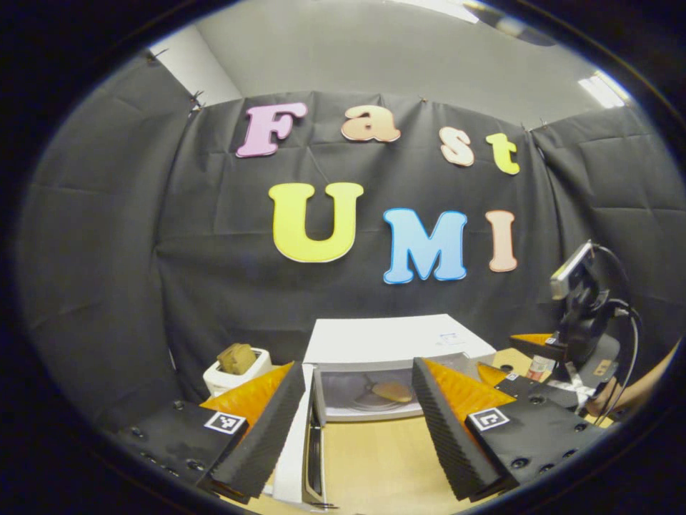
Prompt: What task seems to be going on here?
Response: Using a microwave with grippers

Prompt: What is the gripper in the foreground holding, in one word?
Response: Nothing

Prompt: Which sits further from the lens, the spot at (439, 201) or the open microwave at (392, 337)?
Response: spot at (439, 201)

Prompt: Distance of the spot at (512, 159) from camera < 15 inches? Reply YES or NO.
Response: NO

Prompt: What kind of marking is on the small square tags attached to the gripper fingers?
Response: Black-and-white square marker patterns

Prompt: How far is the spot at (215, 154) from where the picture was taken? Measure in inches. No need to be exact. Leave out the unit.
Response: 30

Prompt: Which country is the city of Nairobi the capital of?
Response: Nairobi is the capital of Kenya.

